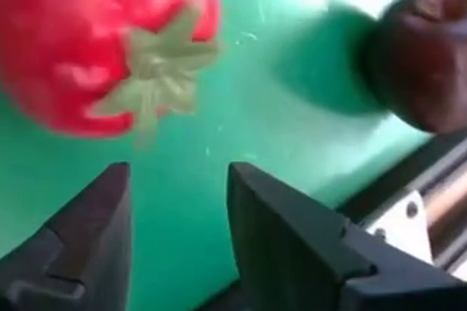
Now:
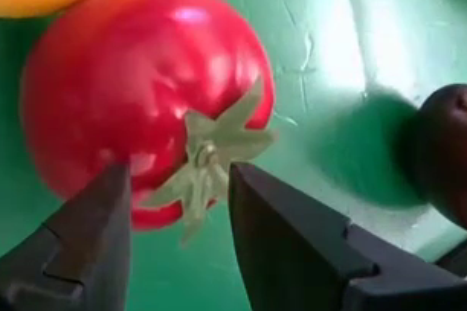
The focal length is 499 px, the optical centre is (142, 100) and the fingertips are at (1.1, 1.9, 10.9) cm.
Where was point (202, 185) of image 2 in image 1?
[152, 95]
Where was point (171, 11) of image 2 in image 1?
out of view
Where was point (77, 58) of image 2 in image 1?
out of view
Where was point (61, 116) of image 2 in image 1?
[17, 38]
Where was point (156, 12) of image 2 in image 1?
out of view
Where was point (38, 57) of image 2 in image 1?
out of view
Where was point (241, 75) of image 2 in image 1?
out of view
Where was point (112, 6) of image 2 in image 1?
out of view
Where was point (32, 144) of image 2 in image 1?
out of view
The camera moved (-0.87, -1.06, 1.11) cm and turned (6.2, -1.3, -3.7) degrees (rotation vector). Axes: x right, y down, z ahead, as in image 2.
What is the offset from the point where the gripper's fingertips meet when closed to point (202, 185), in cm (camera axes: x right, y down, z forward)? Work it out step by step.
Same point in image 1: (152, 95)
Lens distortion: small
Corrected for the turn = (152, 95) rotated by (-6.2, 1.3, 3.7) degrees = (162, 150)
Parallax in x = 162 - 202 = -40 px
Pixels from centre = 162 - 142 = 20 px
Depth = (focal length * move right - pixels from centre * move ahead) / parallax = (499 * (-0.87) - 20 * 1.11) / (-40) = (-434.13 - 22.2) / (-40) = -456.33 / (-40) = 11.4 cm
Right of the camera = (x - centre x) * depth / focal length = (202 - 142) * 11.4 / 499 = 1.4 cm
Down from the camera = (y - centre y) * depth / focal length = (185 - 100) * 11.4 / 499 = 1.9 cm
From the fingertips = (right, down, depth) - fingertips = (1.4, 1.9, 11.4) - (1.1, 1.9, 10.9) = (0.3, 0.0, 0.5) cm
Between the fingers? yes
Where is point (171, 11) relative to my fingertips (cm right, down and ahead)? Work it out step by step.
Same point in image 1: out of view, so can't triangulate
Depth by eye: about 12.4 cm
Right of the camera = (x - centre x) * depth / focal length = (171 - 142) * 12.4 / 499 = 0.7 cm
Down from the camera = (y - centre y) * depth / focal length = (11 - 100) * 12.4 / 499 = -2.2 cm
From the fingertips = (right, down, depth) - fingertips = (0.7, -2.2, 12.4) - (1.1, 1.9, 10.9) = (-0.4, -4.1, 1.5) cm
Between the fingers? no
